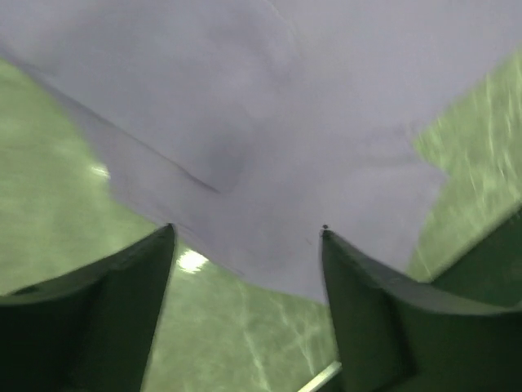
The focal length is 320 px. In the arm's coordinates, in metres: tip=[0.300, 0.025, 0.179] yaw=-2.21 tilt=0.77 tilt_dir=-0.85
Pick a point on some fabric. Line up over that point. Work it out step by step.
Fabric: at (254, 122)
Where the gripper would land: (220, 193)
Error right in the image ≈ 0.033 m
Error up in the image ≈ 0.069 m
Image right, in the arm's axes = (cos(yaw), sin(yaw)) = (cos(-2.21), sin(-2.21)) = (-0.597, -0.803)
Image up, in the arm's axes = (-sin(yaw), cos(yaw)) = (0.803, -0.597)
Move = error right * image right + error up * image up = 0.033 * (-0.597, -0.803) + 0.069 * (0.803, -0.597) = (0.036, -0.068) m
Goal = tip + move = (0.300, 0.025) + (0.036, -0.068) = (0.336, -0.043) m
Distance to move = sqrt(0.036^2 + (-0.068)^2) = 0.077 m
Lined up to begin with (within 0.02 m)? 0.077 >= 0.02, so no
